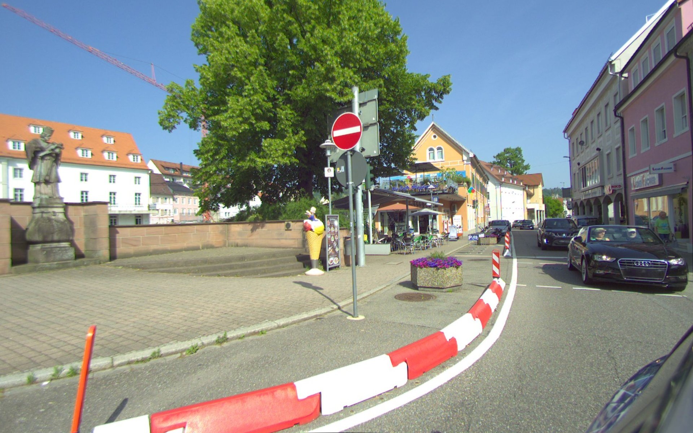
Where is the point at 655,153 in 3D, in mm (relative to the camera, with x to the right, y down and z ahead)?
(15185, -2763, 17351)

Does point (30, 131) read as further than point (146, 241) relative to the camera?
Yes

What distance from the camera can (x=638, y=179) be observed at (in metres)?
19.6

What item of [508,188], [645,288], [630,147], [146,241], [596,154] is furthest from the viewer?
[508,188]

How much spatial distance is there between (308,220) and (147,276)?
434 cm

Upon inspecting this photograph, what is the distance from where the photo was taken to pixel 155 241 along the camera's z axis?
11.7 meters

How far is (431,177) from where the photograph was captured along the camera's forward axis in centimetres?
3669

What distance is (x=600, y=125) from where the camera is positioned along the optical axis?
1088 inches

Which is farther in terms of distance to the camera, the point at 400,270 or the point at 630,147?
the point at 630,147

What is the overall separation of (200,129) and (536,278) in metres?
13.8

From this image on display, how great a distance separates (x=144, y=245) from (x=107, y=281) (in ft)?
13.4

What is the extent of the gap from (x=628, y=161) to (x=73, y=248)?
27038 millimetres

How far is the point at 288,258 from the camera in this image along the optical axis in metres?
11.2

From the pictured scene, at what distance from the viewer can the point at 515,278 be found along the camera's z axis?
9052mm

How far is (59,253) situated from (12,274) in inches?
44.8

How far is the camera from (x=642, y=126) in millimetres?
18859

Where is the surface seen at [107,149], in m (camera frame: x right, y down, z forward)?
(-37.81, -9.67, 57.65)

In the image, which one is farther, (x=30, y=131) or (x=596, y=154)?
(x=30, y=131)

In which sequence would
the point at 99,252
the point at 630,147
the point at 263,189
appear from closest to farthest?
the point at 99,252 → the point at 263,189 → the point at 630,147

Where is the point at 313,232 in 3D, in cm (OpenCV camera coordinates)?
(-85, 58, 1049)

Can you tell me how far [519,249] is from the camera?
17925 millimetres

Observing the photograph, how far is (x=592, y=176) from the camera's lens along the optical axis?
1181 inches

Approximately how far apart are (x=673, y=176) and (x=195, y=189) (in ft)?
69.7
